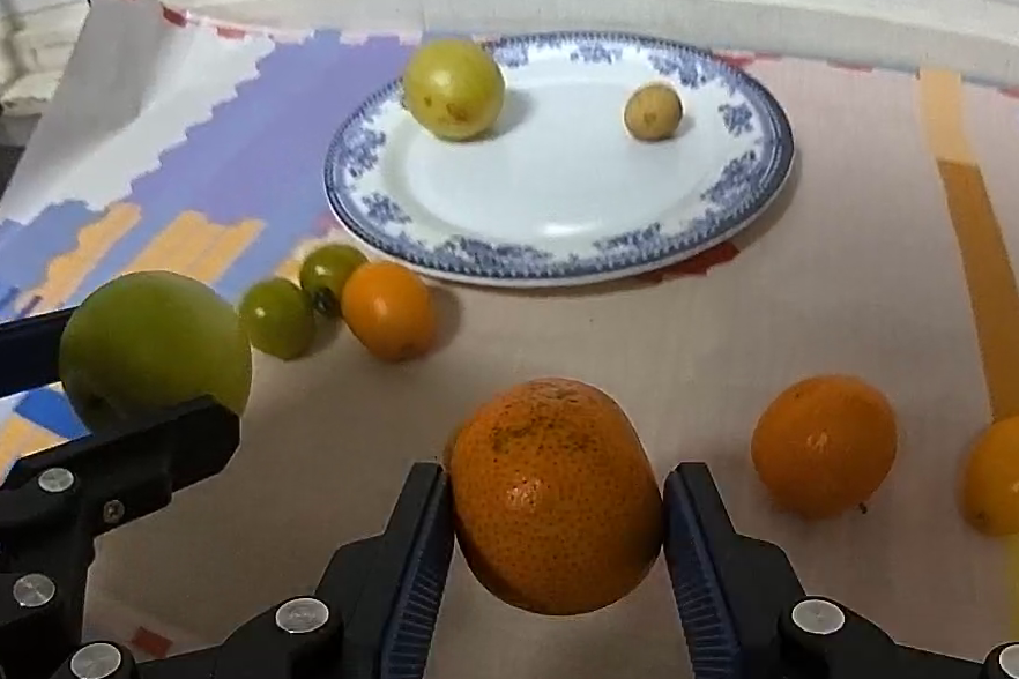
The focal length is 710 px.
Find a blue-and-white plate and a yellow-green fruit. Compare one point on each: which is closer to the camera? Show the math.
Blue-and-white plate: at (550, 201), depth ≈ 30.4 cm
Yellow-green fruit: at (153, 342), depth ≈ 13.7 cm
Comparison: 13.7 < 30.4
Closer to the camera: yellow-green fruit
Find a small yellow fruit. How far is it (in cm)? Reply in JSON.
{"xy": [1012, 483], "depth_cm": 16.3}
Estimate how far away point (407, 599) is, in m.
0.08
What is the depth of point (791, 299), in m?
0.25
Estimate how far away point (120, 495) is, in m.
0.11
